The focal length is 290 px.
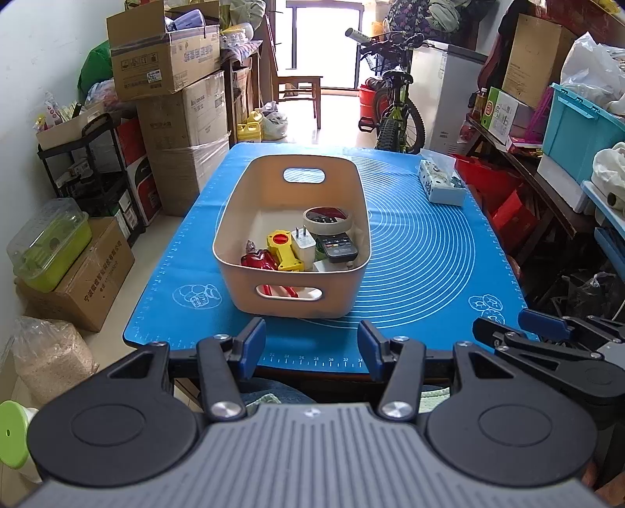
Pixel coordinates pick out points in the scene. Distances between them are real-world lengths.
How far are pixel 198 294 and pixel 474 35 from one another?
247.6 cm

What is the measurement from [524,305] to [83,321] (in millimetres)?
1250

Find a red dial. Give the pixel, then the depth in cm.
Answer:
(281,239), 49.0 cm

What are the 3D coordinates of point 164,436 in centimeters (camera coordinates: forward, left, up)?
(4.5, 3.1, -3.7)

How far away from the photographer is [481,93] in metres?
1.125

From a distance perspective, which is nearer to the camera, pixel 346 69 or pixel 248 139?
pixel 248 139

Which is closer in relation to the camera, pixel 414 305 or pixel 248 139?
pixel 414 305

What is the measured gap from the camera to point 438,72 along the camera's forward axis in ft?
4.348

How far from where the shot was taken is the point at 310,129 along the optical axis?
6.902ft

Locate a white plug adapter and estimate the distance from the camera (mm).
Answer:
(304, 245), 445 mm

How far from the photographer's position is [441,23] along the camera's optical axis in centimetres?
136.7

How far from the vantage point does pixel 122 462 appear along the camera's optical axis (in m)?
0.035

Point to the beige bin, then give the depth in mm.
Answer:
(291,301), 368 mm

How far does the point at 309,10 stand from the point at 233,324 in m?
3.311

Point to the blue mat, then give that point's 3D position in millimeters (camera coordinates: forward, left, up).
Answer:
(422, 250), at (521, -205, 8)

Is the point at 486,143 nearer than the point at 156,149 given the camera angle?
No

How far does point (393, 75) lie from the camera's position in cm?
93.3

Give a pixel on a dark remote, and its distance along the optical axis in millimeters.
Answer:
(339, 246), 446 millimeters

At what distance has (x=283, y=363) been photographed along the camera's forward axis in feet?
1.180

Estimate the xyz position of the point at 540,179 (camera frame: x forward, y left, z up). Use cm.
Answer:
(78.9, -82.2, 27.1)

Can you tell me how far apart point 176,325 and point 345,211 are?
1.135 feet

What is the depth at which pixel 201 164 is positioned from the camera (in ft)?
3.788
